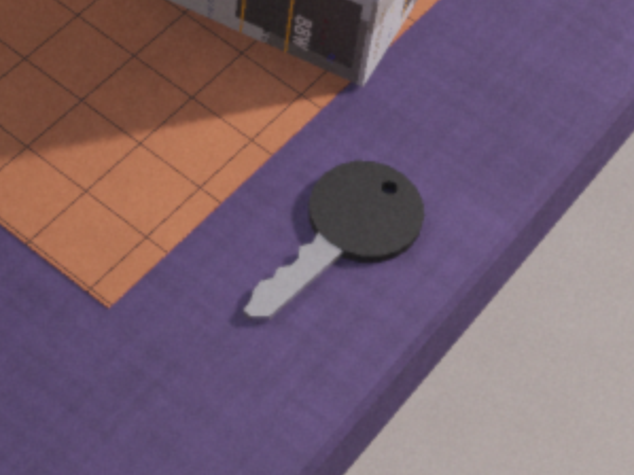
Q1. Check whether the distance from the camera to the key at <346, 230> is below 80 centimeters.
A: Yes
B: No
A1. A

Q2. If I'm looking through this camera, how far away is the surface at <380, 5>?
A: 45.9 centimeters
B: 89.0 centimeters
A2. A

Q3. please estimate depth for the surface at <618, 198>
A: 126.8 centimeters
B: 460.6 centimeters
C: 877.9 centimeters
D: 241.7 centimeters
A3. A

